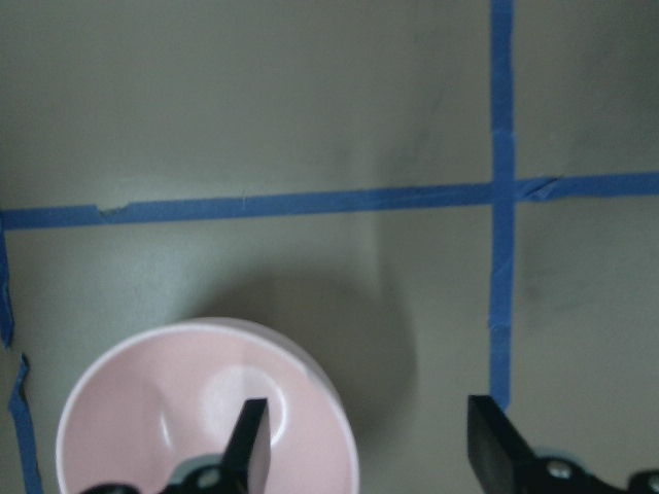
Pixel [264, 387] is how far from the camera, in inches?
approximately 9.3 in

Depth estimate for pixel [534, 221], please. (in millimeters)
approximately 220 mm

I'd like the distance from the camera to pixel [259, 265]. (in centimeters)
approximately 23.1 cm

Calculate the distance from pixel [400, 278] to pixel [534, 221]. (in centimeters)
approximately 6.7 cm

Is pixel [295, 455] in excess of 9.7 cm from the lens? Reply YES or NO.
YES

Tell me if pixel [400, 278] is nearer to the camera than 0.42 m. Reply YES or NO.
YES

